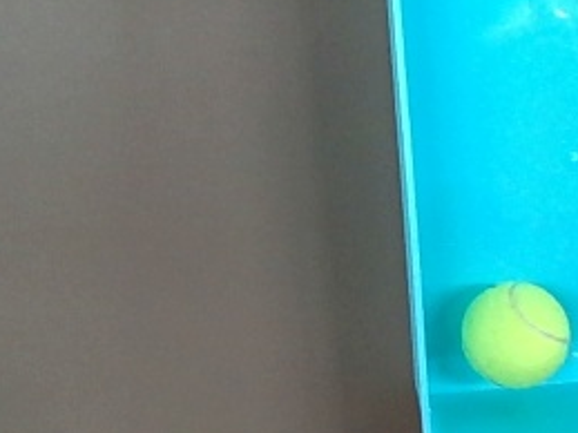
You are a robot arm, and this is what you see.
Quick one: depth of pixel (226, 27)?
Around 54.7 centimetres
What's the range from the camera to pixel (52, 300)?
Around 57.1 centimetres
What depth does the camera see pixel (76, 1) at?
Around 54.5 centimetres
Tell me the distance between pixel (148, 117) and pixel (76, 1).
Around 8.5 centimetres
how far between pixel (10, 23) and pixel (259, 190)
Around 19.1 centimetres
Distance of pixel (10, 23) from the lens?
Around 54.7 centimetres
